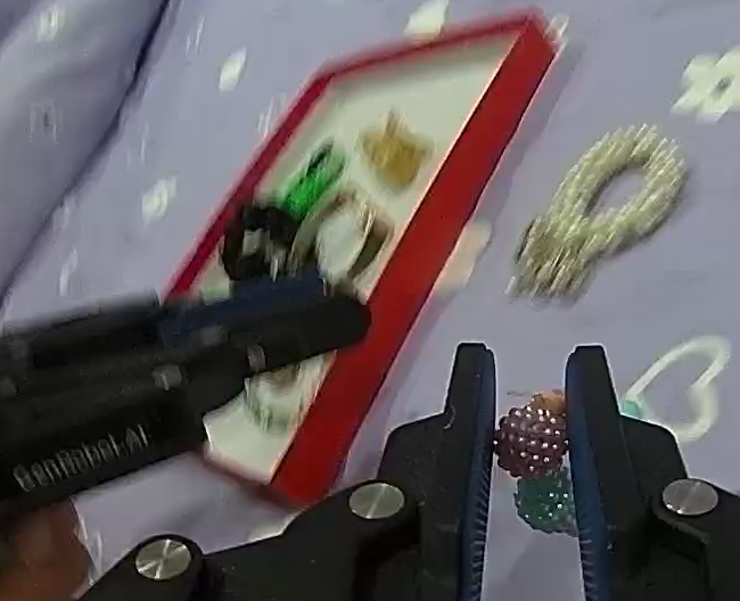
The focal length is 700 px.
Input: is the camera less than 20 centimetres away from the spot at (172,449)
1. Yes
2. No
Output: 1.
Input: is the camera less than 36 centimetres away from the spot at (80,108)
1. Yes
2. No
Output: 2.
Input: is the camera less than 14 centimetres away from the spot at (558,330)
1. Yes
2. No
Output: 2.
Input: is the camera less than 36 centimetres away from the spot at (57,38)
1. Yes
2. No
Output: 2.
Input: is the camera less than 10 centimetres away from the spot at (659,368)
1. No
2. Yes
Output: 1.
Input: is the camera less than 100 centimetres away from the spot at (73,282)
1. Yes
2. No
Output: 1.
